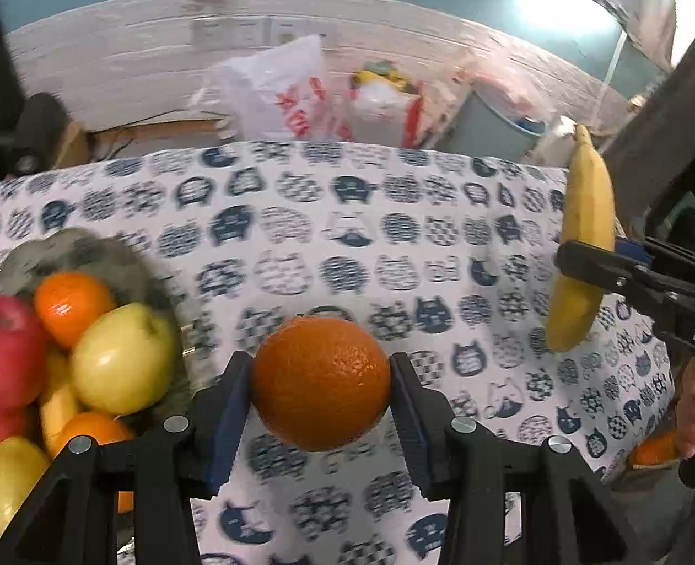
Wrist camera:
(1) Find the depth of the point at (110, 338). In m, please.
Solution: 0.156 m
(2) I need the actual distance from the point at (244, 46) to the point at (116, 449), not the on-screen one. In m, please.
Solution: 0.824 m
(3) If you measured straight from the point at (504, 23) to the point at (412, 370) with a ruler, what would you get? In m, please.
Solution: 0.980 m
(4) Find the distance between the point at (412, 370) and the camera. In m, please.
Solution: 0.107 m
